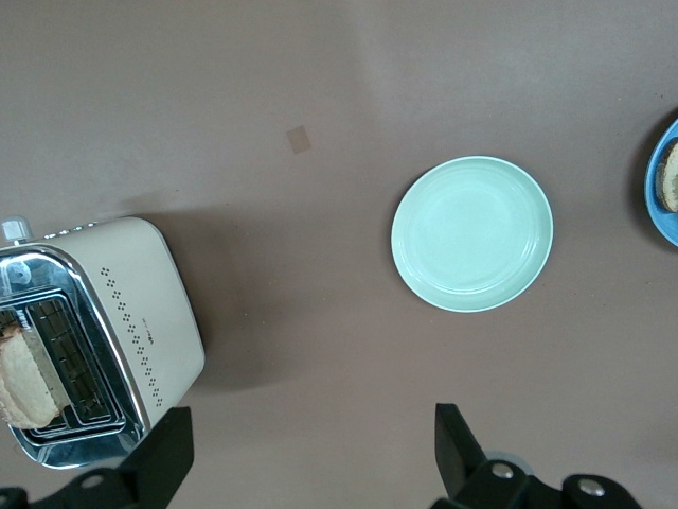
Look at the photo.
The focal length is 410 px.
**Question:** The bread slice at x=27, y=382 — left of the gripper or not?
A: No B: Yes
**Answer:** B

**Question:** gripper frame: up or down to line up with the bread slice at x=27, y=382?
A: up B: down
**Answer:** B

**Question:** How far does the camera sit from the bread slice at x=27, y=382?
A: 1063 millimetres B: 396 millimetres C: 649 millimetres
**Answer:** B

